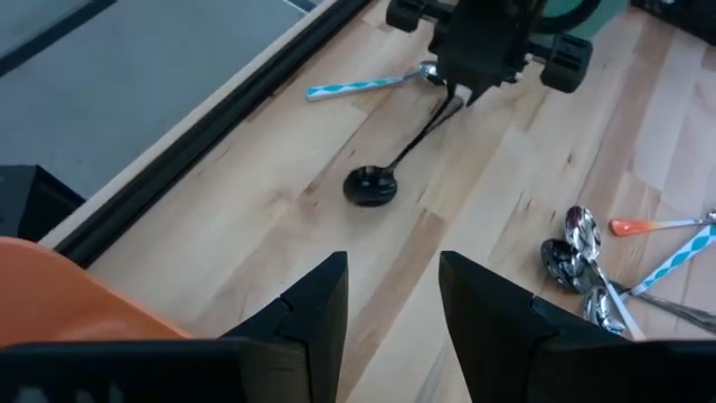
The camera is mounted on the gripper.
Assuming the lens faces south, is the shiny spoon located at 624,227 east or west of the light-blue handle located at 337,90?
[A] west
[B] east
Answer:
[A]
With x increasing rightward in the image, would sorting the list [the shiny spoon located at 624,227, the light-blue handle located at 337,90] by ascending x leave it unchanged?
[A] yes
[B] no
Answer:
[B]
